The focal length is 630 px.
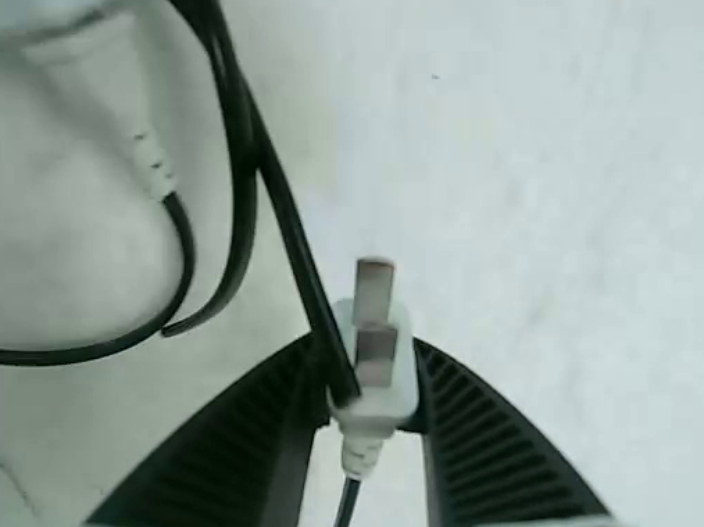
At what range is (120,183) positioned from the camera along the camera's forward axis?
0.168 metres

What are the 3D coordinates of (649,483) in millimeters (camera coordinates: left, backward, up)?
(-96, -202, -71)

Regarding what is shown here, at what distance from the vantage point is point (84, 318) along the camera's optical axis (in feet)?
0.611

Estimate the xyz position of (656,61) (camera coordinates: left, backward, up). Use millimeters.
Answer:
(-73, -149, 48)

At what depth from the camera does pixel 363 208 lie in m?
0.167

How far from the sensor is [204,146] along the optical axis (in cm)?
16.3

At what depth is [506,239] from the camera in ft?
0.556

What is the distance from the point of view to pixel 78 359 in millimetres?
191

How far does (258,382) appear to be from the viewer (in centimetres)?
11.6

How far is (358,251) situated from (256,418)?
0.245ft

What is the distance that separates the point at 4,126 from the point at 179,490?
11.9 cm

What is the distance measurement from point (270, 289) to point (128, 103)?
0.060 meters

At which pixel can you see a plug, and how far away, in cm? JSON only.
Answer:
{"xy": [378, 387], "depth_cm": 12.4}

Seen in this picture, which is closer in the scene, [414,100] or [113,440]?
[414,100]

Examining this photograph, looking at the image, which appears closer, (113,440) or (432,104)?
(432,104)

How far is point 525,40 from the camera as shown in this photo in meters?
0.149

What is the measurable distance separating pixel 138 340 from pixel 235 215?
54 millimetres
